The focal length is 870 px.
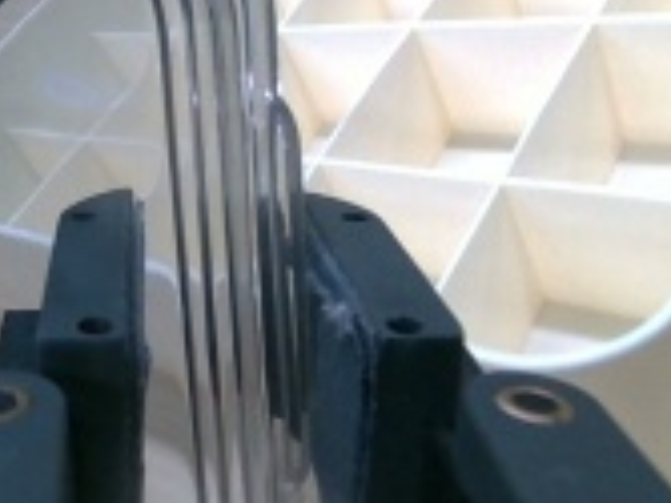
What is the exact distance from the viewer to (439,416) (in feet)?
0.266

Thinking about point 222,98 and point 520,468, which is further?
point 222,98

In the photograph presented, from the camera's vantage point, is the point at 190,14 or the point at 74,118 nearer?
the point at 190,14

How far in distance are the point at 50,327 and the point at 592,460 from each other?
0.146 feet

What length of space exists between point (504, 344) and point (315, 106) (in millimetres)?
130

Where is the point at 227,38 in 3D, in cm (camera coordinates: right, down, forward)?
(-1.2, -2.3, 9.2)

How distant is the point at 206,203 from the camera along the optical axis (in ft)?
0.310

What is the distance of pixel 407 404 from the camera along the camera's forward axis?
0.263ft

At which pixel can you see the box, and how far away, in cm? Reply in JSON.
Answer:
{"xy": [568, 74], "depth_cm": 25.4}

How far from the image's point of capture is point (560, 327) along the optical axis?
25.3 centimetres

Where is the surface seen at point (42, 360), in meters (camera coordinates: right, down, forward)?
(-0.026, 0.010, 0.074)

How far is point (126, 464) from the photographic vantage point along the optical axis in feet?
0.253

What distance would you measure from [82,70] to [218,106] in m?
0.060

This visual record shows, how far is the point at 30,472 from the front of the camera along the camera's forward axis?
6.0cm

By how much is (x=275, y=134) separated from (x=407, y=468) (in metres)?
0.037

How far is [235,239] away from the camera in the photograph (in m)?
0.096

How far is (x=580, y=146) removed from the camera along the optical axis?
26.5 centimetres
